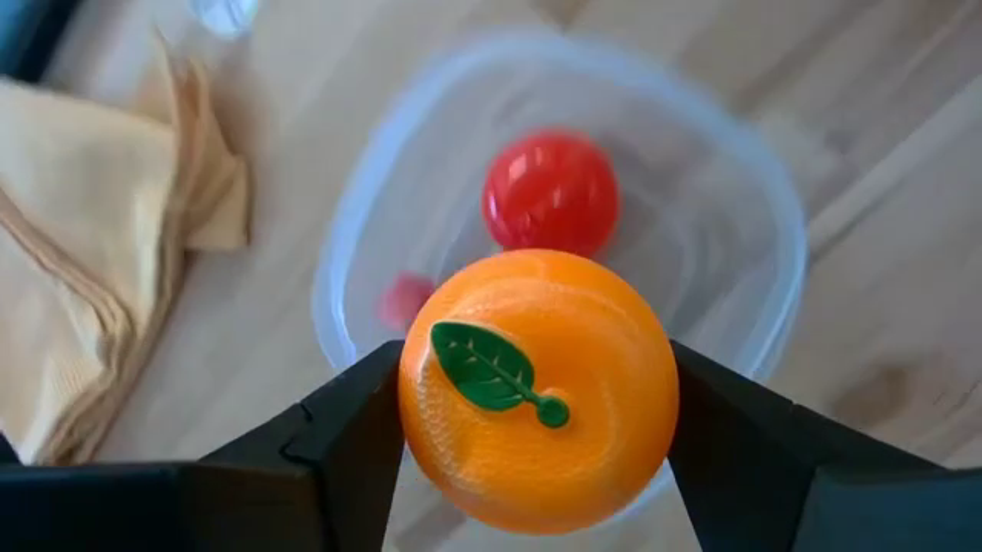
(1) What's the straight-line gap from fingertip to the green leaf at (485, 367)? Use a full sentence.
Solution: The distance from the fingertips to the green leaf at (485, 367) is 3.5 cm.
